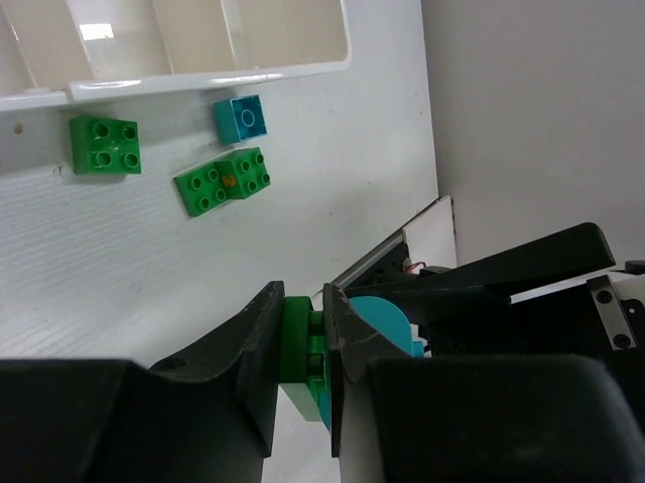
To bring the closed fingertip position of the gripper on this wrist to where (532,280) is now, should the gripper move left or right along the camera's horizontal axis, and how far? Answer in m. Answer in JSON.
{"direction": "right", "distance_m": 0.101}

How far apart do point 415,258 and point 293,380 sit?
20.35 inches

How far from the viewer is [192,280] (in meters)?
0.30

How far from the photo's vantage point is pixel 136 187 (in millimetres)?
260

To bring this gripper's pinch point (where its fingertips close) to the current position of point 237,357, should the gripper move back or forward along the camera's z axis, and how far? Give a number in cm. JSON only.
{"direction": "back", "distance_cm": 7.3}

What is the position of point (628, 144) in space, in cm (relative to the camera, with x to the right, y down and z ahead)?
(41.9, -14.2, 53.9)

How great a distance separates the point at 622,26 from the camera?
501 millimetres

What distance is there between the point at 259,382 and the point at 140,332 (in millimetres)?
224

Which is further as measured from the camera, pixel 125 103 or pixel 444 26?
pixel 444 26

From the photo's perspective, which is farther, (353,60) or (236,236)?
(353,60)

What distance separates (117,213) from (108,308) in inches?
2.39

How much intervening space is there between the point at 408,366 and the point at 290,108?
1.214 feet

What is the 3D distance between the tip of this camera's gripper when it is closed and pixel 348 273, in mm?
324

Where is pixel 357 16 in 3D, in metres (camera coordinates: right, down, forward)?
(0.037, -0.267, 0.452)

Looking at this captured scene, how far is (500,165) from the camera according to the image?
2.131 feet

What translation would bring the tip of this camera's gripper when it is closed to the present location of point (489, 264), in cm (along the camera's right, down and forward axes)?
(8.4, -0.8, 3.8)

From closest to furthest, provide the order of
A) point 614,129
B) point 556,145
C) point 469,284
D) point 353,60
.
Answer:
point 469,284 → point 353,60 → point 614,129 → point 556,145

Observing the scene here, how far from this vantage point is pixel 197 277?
0.989 feet

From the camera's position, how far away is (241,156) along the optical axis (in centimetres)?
29.3

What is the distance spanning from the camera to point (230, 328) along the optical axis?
96 millimetres

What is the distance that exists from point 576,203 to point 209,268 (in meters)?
0.57

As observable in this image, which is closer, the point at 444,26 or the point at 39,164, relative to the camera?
the point at 39,164

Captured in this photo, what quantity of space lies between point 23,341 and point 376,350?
0.730 feet

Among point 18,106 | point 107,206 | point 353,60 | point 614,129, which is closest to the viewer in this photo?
point 18,106

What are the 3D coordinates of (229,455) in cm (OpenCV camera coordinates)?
(-1.6, 3.4, 6.4)

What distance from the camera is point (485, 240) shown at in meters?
0.71

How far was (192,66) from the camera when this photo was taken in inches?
10.14
